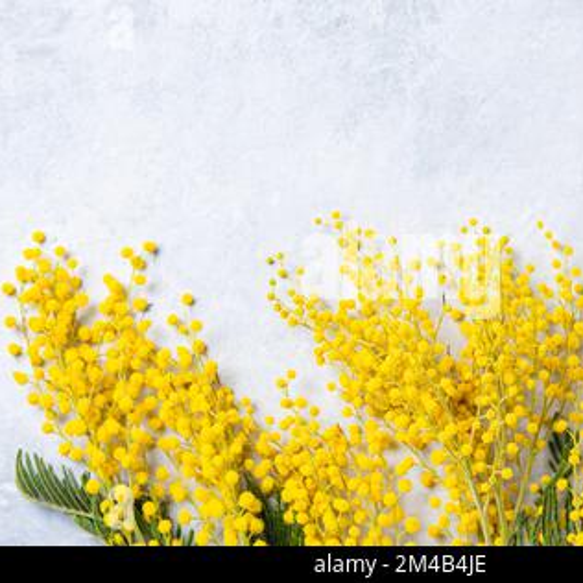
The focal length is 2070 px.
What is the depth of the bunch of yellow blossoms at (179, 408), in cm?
85.4
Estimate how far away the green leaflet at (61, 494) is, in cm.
86.1
